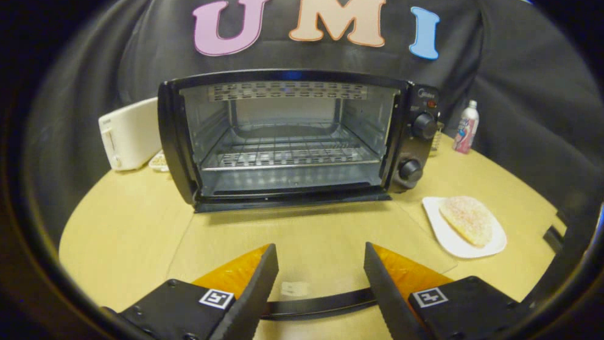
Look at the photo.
the point at (x=380, y=25) z-depth: 51 centimeters.
measured depth of the white plate located at (x=450, y=237): 20 centimeters.
foreground pick, the point at (x=458, y=250) vs the sugared pastry located at (x=469, y=220): The point at (x=458, y=250).
camera proximity the point at (x=232, y=303) vs the point at (x=308, y=41): The point at (x=232, y=303).
the point at (x=293, y=201) depth estimate: 25 centimeters.
